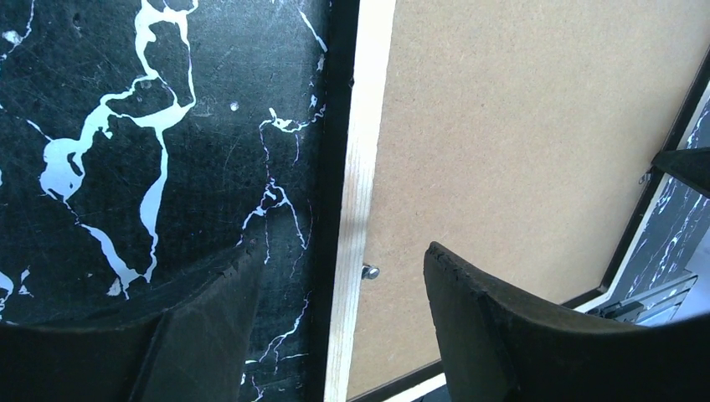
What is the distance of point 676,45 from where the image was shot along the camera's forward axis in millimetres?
252

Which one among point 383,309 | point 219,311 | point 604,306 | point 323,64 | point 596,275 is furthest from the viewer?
point 604,306

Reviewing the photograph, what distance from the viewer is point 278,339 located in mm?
191

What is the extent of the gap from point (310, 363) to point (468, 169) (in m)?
0.141

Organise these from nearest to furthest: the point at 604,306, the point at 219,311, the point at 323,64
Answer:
the point at 219,311
the point at 323,64
the point at 604,306

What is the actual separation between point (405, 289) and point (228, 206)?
114 millimetres

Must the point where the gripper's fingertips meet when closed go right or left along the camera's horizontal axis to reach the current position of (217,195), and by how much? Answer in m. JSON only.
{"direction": "left", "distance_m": 0.050}

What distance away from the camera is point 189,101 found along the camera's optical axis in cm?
12.5

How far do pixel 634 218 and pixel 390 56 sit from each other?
332 mm

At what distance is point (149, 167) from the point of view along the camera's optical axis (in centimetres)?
12.7

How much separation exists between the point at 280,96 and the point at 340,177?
0.039 meters

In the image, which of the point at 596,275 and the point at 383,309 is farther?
the point at 596,275

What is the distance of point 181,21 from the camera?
114mm

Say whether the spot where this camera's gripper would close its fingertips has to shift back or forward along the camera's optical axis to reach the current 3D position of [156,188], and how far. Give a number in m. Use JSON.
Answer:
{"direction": "back", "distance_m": 0.019}

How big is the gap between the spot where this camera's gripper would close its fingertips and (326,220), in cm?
1.8

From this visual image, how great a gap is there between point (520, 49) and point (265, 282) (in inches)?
6.65

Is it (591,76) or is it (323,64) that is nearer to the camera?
(323,64)

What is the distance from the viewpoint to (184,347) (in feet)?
0.256

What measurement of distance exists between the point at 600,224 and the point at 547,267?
69 mm

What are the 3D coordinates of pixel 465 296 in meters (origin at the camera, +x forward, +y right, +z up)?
(0.097, 0.031, -0.025)

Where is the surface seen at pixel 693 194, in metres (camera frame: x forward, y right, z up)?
(0.435, 0.420, 0.012)

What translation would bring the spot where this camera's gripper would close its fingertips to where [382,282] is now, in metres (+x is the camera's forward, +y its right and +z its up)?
(0.048, 0.021, -0.025)

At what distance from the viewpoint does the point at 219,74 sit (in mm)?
126

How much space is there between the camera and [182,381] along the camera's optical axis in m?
0.077

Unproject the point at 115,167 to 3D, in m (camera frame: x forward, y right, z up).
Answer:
(0.122, -0.079, 0.013)

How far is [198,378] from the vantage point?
3.34 inches
